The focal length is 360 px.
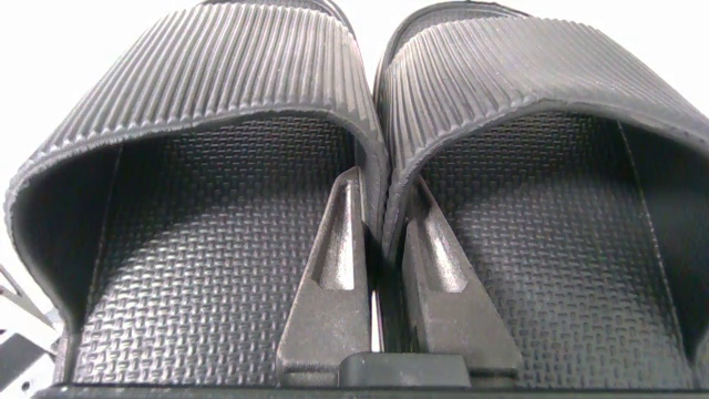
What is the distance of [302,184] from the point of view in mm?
117

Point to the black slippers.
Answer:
(222,100)

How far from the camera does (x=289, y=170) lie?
11.7cm
